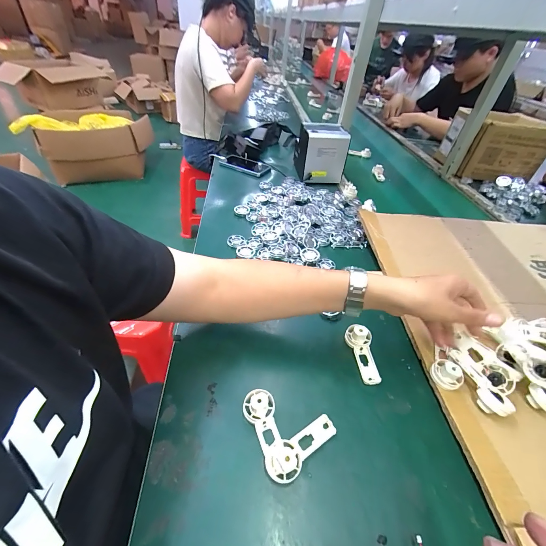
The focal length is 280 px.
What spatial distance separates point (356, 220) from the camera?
707mm

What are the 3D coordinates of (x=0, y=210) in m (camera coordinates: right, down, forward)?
(-0.187, -0.043, 0.190)

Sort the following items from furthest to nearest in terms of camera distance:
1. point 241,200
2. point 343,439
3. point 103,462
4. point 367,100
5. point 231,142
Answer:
point 367,100 > point 231,142 > point 241,200 > point 343,439 > point 103,462

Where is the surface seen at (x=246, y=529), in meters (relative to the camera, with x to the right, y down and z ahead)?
(-0.026, 0.255, 0.276)

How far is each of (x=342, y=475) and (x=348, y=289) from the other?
21.3 centimetres

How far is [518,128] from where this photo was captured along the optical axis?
96.7cm

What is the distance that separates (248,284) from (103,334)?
0.17 metres

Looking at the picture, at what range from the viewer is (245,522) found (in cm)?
27.9

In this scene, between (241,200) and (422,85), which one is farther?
(422,85)

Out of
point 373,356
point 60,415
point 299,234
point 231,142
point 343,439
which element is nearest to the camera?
point 60,415

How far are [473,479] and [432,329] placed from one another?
17.7 cm

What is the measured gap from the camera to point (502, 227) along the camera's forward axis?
71.4 centimetres

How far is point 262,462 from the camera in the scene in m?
0.32

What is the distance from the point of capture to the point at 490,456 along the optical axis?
326 mm

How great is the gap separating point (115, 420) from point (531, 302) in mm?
716

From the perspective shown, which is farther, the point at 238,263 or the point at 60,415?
the point at 238,263

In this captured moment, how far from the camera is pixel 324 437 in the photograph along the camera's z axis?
33.8cm

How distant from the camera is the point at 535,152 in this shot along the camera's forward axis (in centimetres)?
100.2

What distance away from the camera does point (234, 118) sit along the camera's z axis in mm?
1273

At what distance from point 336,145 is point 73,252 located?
74.2 centimetres

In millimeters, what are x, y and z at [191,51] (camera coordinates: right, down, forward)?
(-342, -932, 1168)

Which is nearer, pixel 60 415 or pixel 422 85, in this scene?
pixel 60 415

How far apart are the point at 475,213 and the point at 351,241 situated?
0.54 meters
